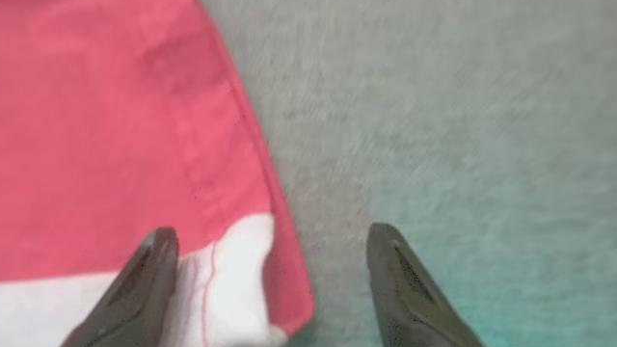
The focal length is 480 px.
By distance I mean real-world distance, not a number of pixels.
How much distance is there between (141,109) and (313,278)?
63mm

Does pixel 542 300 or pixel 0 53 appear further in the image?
pixel 0 53

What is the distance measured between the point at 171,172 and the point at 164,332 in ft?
0.13

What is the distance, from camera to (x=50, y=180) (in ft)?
0.39

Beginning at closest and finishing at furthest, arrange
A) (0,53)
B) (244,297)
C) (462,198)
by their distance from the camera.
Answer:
(244,297) < (462,198) < (0,53)

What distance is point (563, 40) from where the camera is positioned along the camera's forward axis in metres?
0.13

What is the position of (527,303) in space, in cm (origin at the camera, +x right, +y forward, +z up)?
(4.6, 10.2, -2.7)

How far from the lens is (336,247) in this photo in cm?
11.0

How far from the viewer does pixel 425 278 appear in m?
0.09

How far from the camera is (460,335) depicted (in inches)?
3.03

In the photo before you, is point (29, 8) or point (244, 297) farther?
point (29, 8)

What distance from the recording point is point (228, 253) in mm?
101

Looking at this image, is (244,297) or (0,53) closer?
(244,297)

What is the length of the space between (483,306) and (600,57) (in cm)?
7.5

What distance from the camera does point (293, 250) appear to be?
0.11 m

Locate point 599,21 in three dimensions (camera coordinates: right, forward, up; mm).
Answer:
(78, 137, 41)

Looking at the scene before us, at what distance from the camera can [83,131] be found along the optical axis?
0.12 meters

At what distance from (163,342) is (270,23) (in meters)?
0.10

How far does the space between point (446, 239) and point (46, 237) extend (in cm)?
9.5

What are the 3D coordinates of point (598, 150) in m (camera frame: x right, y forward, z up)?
(0.068, 0.117, 0.005)

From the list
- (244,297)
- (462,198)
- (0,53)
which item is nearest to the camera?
(244,297)

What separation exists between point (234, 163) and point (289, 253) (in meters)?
0.03

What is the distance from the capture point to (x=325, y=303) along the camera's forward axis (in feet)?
0.34
